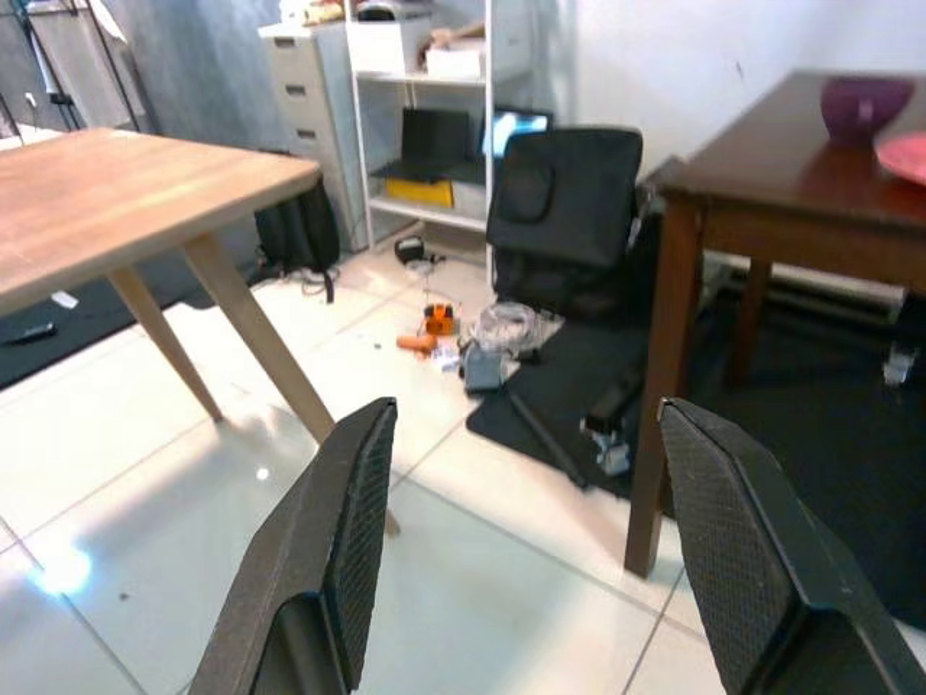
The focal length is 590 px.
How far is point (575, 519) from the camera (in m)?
1.005
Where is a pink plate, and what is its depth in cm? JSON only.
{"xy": [902, 155], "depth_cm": 56.1}
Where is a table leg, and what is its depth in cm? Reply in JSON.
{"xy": [680, 249], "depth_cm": 61.6}
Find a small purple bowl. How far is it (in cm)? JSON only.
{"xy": [857, 104], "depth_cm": 63.3}
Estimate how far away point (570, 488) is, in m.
1.063
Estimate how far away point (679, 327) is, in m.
0.654
